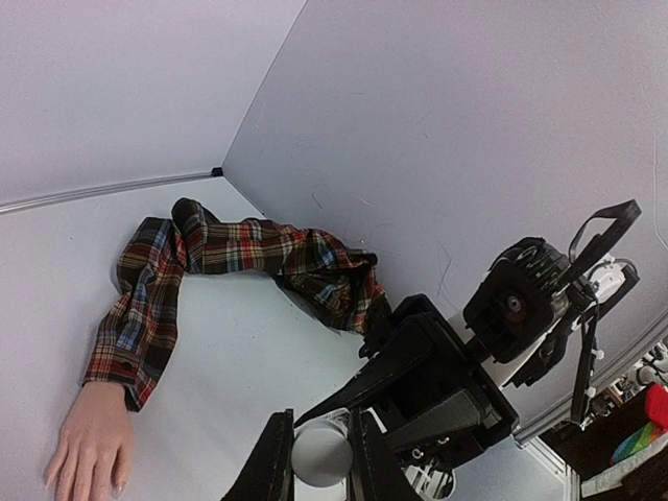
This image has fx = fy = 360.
<question>How far is the nails at (118, 488) from me, looking through this camera? Tell me briefly.</question>
<answer>Estimated at 282mm.</answer>
<question>How far is the spot at pixel (606, 356) from me, looking through this camera? Tell me briefly.</question>
<answer>Estimated at 554mm.</answer>
<question>How far is the spot at pixel (501, 311) from me, looking through this camera? Tell me briefly.</question>
<answer>Estimated at 142mm.</answer>
<question>How far is the spot at pixel (421, 152) from me, looking through this camera? Tell me briefly.</question>
<answer>Estimated at 681mm.</answer>
<question>How far is the spot at pixel (209, 318) from me, looking through this camera? Tell me briefly.</question>
<answer>Estimated at 558mm.</answer>
